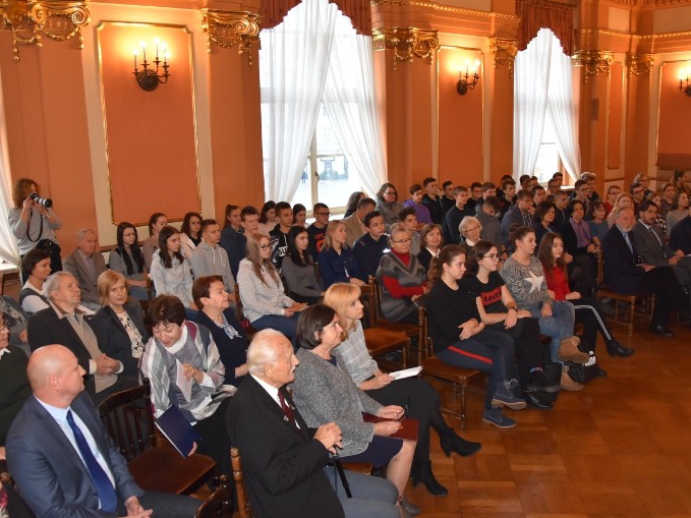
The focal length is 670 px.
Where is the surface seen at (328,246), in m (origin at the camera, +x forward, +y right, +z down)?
(6.15, -0.16, -0.11)

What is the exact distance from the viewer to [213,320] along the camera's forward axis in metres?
4.19

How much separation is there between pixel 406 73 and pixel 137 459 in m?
6.88

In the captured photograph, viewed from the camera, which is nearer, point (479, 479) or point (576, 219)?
point (479, 479)

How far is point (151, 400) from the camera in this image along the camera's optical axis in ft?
11.2

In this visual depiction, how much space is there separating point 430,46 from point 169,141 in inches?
165

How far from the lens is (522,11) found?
1080cm

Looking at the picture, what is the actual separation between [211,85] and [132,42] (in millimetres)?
859

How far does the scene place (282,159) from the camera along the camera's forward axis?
7.90 metres

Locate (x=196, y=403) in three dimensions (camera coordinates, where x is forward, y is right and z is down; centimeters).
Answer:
(366, -82, 80)

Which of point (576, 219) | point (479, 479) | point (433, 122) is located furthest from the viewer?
point (433, 122)

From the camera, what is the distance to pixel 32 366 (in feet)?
8.30

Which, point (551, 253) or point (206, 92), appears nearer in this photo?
point (551, 253)

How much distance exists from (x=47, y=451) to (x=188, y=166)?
15.2ft

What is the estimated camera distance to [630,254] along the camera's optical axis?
6.83 m

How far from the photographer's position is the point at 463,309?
482 cm

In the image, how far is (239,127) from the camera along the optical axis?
23.1 ft

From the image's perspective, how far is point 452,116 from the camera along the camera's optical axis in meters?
9.68

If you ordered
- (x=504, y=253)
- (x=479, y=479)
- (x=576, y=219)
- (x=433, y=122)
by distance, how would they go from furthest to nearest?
(x=433, y=122) > (x=576, y=219) > (x=504, y=253) > (x=479, y=479)

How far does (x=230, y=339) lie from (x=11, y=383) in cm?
128

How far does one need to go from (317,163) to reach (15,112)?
404 cm

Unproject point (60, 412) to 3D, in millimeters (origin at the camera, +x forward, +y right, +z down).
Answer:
(2592, -1115, 601)

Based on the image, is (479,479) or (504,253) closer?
(479,479)
